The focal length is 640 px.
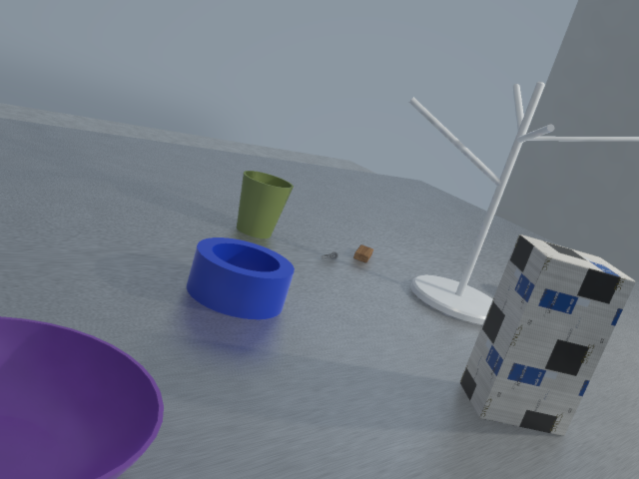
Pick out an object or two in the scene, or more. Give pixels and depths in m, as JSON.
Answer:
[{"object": "cup", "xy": [262, 203], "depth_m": 0.923}, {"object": "box", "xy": [543, 335], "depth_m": 0.592}]

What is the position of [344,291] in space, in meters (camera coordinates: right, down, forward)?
(0.034, 0.069, 0.840)

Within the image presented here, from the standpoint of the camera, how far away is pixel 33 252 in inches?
26.61

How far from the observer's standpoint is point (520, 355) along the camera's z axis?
0.596 m

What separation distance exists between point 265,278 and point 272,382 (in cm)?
13.1

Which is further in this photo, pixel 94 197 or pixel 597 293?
pixel 94 197

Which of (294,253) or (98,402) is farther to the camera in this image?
(294,253)

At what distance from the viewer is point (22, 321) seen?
45.6 cm

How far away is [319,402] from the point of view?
558 millimetres

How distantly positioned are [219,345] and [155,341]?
5.9cm

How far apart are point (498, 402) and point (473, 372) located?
48 mm

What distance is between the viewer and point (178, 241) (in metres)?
0.832

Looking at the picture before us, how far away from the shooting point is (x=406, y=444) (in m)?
0.534

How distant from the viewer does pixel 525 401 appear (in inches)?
24.12

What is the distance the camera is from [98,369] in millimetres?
453

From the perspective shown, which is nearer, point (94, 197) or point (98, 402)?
point (98, 402)

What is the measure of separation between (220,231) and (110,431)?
1.721ft

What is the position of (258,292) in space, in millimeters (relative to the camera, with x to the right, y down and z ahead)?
(-63, 55, 668)
